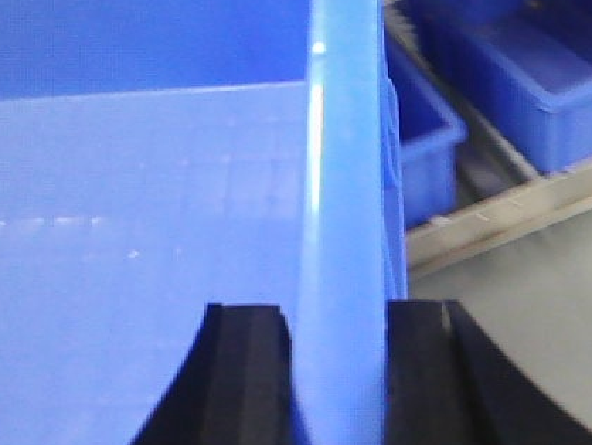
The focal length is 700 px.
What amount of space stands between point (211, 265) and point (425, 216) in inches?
31.17

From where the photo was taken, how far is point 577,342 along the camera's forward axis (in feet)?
3.333

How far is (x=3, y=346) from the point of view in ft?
1.009

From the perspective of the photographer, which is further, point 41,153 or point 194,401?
point 41,153

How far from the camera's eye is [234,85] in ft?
1.045

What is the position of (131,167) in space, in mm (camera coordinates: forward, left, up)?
(318, 74, 25)

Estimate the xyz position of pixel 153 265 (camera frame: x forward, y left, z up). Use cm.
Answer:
(29.9, 5.9, -1.8)

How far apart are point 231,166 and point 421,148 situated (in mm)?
643

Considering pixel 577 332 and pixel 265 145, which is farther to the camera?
pixel 577 332

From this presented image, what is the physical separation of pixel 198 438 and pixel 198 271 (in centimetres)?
21.2

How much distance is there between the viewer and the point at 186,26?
0.301m

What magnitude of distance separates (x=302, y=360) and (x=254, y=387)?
0.011 meters

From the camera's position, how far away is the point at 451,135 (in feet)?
2.958

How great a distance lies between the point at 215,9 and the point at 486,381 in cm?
24.6

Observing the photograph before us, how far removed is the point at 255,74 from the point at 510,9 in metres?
1.135

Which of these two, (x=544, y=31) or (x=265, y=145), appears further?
(x=544, y=31)

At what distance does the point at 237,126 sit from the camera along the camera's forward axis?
1.053 feet

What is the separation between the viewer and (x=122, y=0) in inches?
11.81

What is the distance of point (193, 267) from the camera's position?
0.969 ft

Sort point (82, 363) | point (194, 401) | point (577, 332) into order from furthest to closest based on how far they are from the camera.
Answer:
point (577, 332), point (82, 363), point (194, 401)

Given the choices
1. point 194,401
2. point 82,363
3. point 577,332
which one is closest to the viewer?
point 194,401

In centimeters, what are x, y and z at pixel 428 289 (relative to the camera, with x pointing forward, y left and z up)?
(111.9, -21.0, -10.6)

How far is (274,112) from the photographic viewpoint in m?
0.324
